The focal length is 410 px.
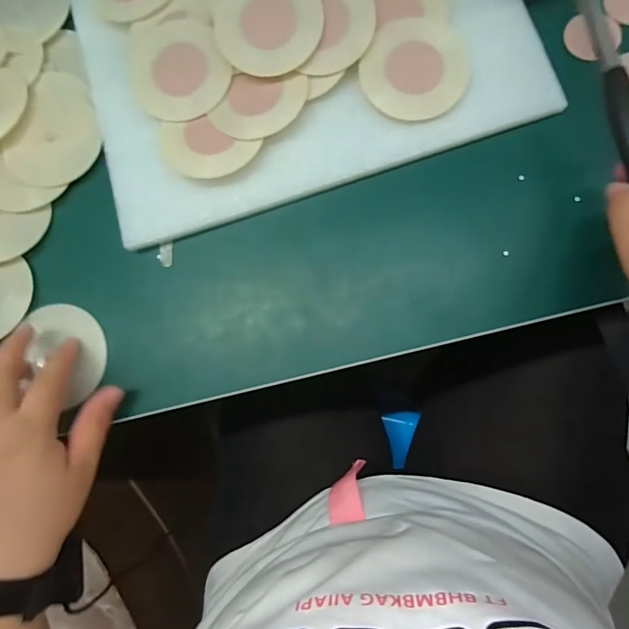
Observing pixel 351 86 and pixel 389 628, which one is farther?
pixel 351 86

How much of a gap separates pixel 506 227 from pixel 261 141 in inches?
8.24

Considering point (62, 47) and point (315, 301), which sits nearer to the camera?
point (315, 301)

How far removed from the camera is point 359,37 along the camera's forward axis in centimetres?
33.2

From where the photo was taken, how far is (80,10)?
0.384m

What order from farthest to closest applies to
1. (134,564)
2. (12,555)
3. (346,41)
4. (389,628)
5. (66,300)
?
(134,564) > (66,300) > (346,41) > (12,555) > (389,628)

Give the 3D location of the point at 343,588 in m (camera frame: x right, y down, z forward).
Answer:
(0.018, 0.166, 0.250)

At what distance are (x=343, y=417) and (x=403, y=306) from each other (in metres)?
0.259

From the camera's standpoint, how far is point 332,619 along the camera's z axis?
0.757 feet

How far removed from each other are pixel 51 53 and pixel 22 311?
23.3 cm

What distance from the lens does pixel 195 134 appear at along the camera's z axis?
345 mm

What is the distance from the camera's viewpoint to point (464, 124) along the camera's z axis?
324 millimetres

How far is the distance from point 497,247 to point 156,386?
0.957 ft

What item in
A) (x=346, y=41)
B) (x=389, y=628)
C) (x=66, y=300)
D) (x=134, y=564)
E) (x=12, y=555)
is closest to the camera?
(x=389, y=628)

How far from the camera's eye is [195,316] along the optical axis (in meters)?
0.349

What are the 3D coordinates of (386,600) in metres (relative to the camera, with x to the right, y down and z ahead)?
(0.043, 0.167, 0.240)

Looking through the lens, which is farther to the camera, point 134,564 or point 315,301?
point 134,564

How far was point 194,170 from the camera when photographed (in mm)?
343

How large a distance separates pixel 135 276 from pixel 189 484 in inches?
20.35

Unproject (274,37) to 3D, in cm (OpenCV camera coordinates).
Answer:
(-3.0, -22.2, 33.5)

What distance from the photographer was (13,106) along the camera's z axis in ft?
1.252

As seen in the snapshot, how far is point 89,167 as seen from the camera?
374 mm

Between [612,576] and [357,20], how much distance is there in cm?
52.6
